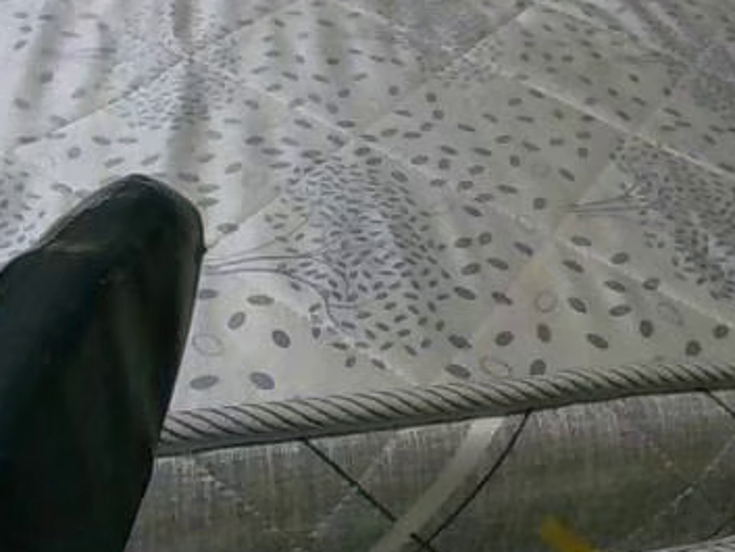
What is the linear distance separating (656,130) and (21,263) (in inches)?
15.41

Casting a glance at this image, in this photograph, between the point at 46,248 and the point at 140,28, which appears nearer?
the point at 46,248

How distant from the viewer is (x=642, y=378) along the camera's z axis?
0.296 metres

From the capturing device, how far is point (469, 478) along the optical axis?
278mm

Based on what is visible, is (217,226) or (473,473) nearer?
(473,473)

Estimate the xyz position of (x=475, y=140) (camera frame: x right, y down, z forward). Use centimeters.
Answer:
(5.1, -6.3, 38.9)

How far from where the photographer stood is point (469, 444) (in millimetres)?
278

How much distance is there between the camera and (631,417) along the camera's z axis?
294 millimetres

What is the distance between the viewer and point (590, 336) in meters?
0.312

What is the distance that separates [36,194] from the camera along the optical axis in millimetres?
323

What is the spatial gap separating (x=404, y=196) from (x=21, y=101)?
0.551 feet

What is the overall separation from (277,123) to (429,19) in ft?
0.463

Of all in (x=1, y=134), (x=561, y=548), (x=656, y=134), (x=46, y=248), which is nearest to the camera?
(x=46, y=248)

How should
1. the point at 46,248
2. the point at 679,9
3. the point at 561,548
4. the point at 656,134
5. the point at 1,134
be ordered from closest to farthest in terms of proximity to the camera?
the point at 46,248 → the point at 561,548 → the point at 1,134 → the point at 656,134 → the point at 679,9

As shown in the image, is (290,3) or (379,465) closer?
(379,465)

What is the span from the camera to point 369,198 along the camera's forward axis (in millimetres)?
348

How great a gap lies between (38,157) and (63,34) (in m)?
0.096

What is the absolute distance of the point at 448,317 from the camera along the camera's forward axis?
1.010 ft

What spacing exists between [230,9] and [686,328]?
281mm

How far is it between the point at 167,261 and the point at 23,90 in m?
0.317

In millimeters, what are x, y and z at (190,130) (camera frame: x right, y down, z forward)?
(-75, -63, 364)

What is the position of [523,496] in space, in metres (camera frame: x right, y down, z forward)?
(0.052, 0.072, 0.285)

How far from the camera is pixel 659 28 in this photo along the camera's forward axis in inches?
19.93
